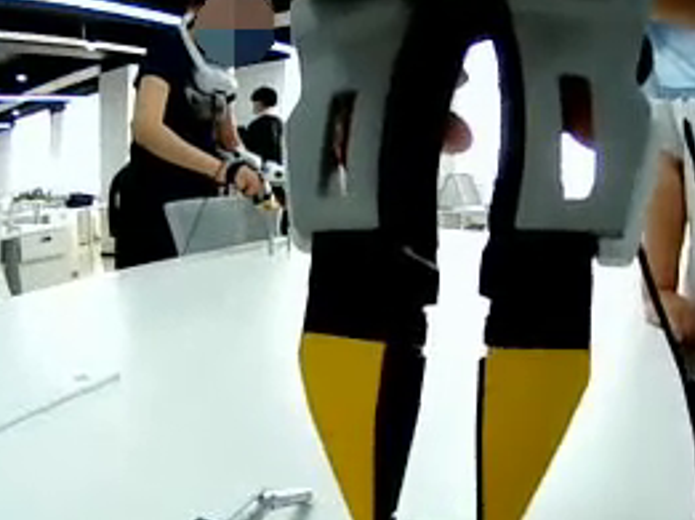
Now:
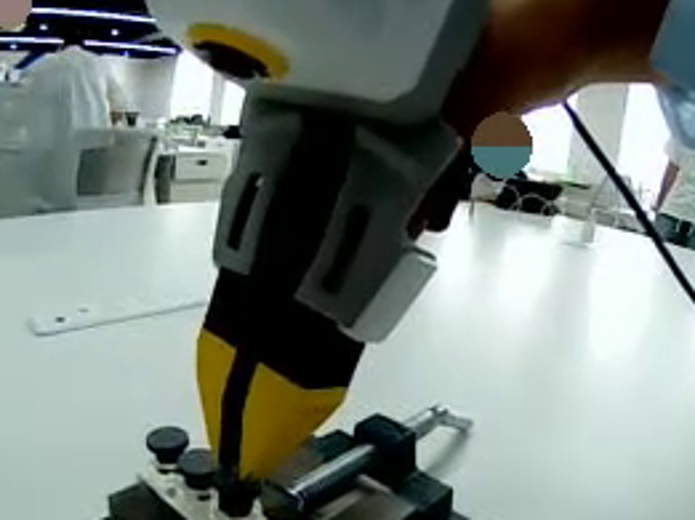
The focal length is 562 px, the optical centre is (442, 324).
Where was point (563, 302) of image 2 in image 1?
hidden
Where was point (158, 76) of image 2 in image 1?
out of view
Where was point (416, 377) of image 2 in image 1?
[254, 449]
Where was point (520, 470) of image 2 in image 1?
out of view
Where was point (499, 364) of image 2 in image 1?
hidden
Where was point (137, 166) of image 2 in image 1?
out of view
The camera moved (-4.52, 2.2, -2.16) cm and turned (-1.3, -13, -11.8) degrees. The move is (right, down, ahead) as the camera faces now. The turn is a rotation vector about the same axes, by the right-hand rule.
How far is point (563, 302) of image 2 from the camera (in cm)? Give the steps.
Match in image 1: hidden, so can't triangulate
Depth ≈ 78.9 cm
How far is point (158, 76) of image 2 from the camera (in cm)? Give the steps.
Match in image 1: out of view, so can't triangulate
Depth ≈ 595.6 cm
